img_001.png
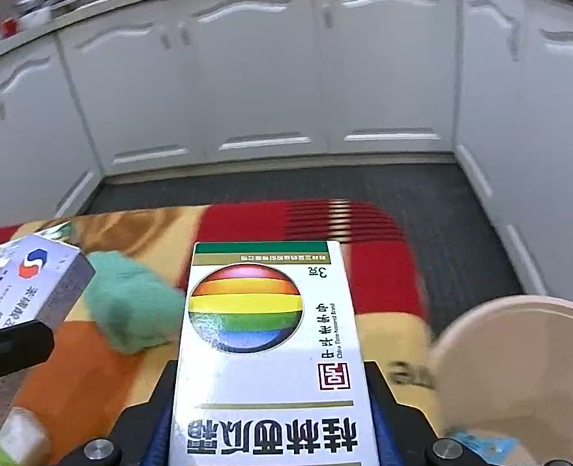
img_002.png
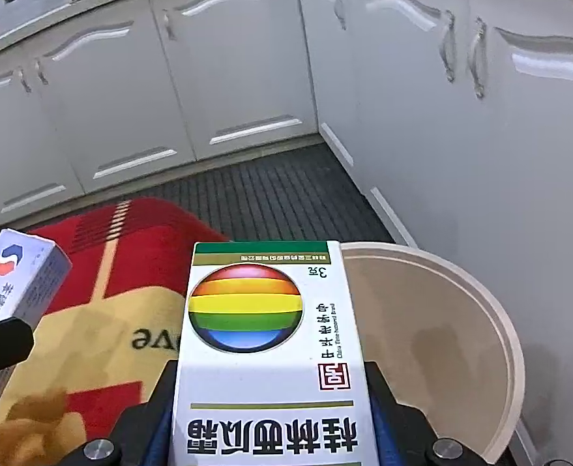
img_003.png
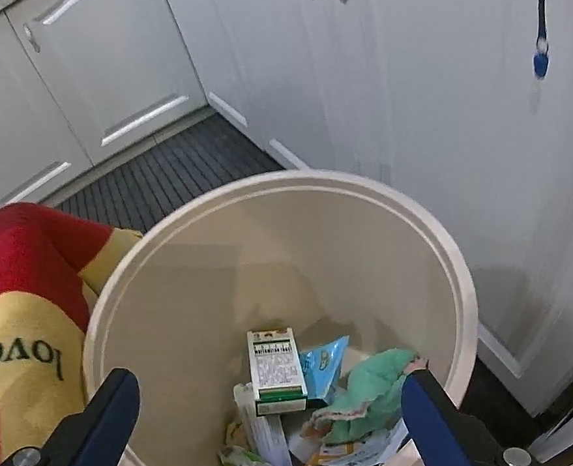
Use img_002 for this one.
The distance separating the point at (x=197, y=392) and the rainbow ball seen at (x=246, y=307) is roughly 3.0 cm.
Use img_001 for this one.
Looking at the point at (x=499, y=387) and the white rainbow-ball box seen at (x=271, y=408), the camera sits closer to the white rainbow-ball box seen at (x=271, y=408).
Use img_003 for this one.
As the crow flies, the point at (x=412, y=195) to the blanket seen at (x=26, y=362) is 49.5 cm.
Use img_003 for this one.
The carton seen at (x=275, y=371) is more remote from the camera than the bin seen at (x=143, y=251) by 6.5 cm.
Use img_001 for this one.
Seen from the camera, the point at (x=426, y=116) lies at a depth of 132.4 cm.
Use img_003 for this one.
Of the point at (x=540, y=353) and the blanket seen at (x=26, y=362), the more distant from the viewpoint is the point at (x=540, y=353).
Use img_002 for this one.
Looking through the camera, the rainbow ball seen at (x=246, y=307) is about 11.6 cm away.
